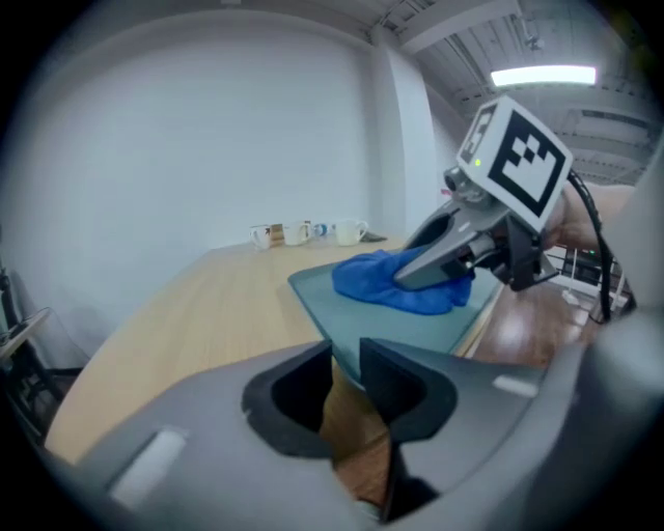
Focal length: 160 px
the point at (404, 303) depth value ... 6 inches
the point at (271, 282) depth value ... 11 inches
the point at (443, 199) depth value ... 51 inches
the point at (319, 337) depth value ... 6 inches
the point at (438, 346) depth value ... 5 inches
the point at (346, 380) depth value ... 5 inches
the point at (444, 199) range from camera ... 51 inches
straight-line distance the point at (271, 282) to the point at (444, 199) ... 67 inches
